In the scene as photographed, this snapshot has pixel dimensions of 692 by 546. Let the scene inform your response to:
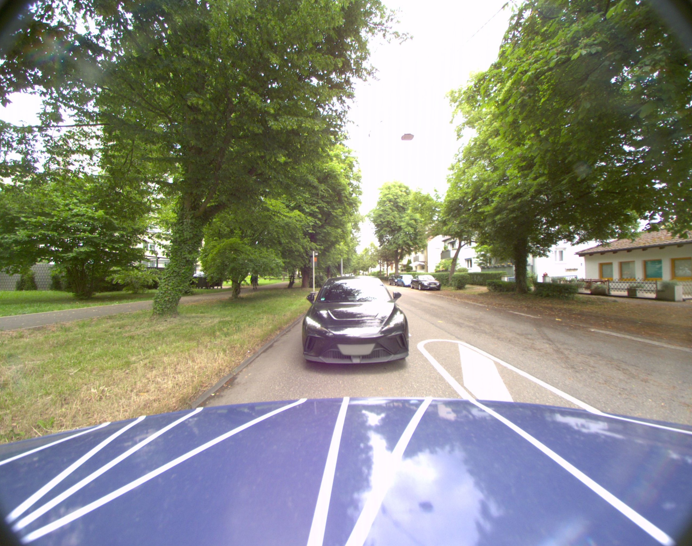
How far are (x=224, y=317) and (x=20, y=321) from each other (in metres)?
5.79

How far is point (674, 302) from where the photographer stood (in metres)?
10.7

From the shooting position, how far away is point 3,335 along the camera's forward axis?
5.84 m

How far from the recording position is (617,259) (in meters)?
15.3

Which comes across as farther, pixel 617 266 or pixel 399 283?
pixel 399 283

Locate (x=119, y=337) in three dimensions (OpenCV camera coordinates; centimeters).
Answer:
(-518, 148, 559)

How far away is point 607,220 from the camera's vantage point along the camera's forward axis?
1149 cm

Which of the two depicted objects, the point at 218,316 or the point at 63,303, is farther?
the point at 63,303

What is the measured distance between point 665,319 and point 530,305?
4.03m

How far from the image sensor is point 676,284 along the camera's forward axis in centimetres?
1263

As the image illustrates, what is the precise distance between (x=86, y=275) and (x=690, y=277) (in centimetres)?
3125

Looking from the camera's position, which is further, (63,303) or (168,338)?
(63,303)

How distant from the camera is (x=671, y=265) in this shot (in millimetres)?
12878

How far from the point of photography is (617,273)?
50.2ft

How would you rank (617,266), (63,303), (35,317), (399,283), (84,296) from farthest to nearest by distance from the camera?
(399,283), (617,266), (84,296), (63,303), (35,317)

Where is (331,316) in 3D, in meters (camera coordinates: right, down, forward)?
(-0.25, 0.76, 4.28)

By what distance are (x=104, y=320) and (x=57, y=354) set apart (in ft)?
13.6

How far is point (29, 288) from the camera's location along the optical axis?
53.6 feet

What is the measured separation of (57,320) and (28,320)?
2.39 feet

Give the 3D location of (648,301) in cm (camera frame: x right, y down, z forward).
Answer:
(1447, 134, 1158)

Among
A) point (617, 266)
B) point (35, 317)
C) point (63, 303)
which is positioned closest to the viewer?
point (35, 317)

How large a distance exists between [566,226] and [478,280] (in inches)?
543

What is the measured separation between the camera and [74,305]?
1153 cm
